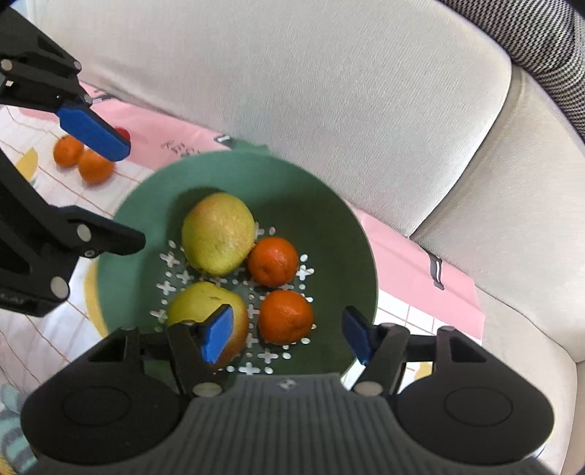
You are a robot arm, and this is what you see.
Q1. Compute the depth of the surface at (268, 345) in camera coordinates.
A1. 0.225 m.

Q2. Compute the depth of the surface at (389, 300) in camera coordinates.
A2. 0.278 m.

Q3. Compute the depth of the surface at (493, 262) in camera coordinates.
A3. 0.336 m.

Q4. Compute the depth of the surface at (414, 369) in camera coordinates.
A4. 0.243 m.

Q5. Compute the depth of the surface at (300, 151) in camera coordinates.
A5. 0.338 m.

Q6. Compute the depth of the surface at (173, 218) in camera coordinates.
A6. 0.225 m.

